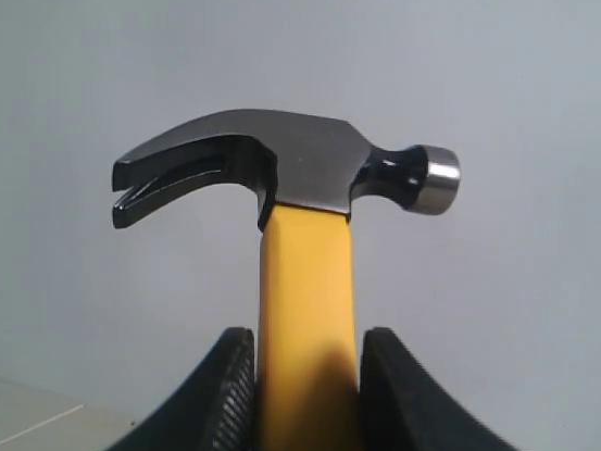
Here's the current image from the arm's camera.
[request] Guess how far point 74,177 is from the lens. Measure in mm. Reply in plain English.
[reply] The depth is 756 mm.
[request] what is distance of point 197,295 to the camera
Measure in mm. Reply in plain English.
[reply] Around 696 mm.
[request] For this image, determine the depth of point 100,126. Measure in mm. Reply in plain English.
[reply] Roughly 708 mm from the viewpoint.
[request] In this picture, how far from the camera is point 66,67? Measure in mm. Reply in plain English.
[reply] Somewhere near 716 mm.
